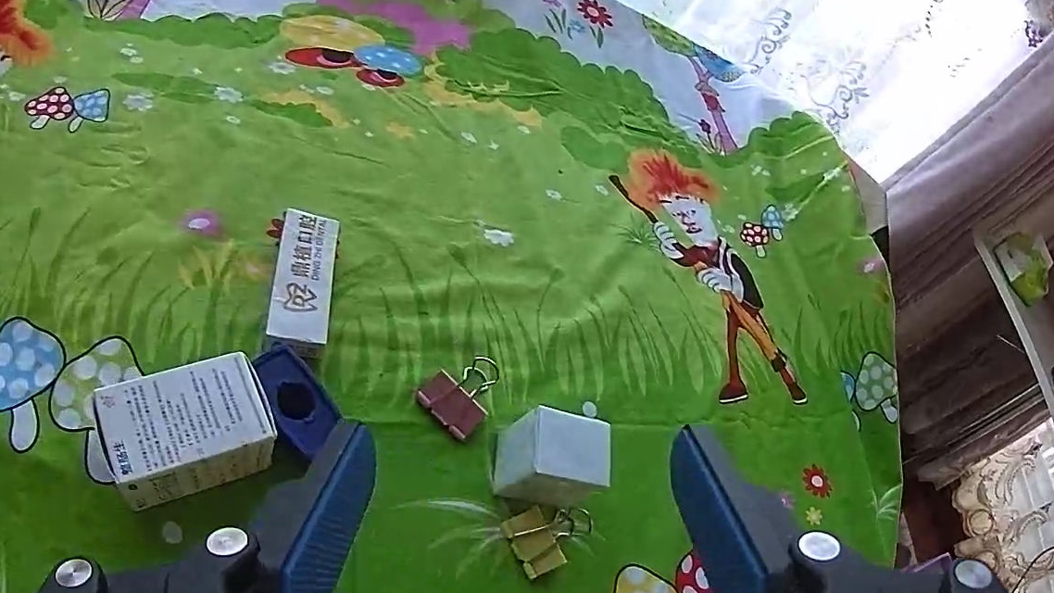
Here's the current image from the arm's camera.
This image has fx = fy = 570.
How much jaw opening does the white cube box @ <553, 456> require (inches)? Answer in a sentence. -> Measured across, the white cube box @ <553, 456> comes to 2.2 inches.
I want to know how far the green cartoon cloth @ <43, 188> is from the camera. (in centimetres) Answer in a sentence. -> Seen from the camera, the green cartoon cloth @ <43, 188> lies at a depth of 23.1 centimetres.
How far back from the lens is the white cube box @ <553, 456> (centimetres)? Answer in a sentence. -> The white cube box @ <553, 456> sits 24.3 centimetres from the camera.
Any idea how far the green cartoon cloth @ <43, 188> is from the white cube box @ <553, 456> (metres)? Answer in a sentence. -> distance from the green cartoon cloth @ <43, 188> to the white cube box @ <553, 456> is roughly 0.305 metres
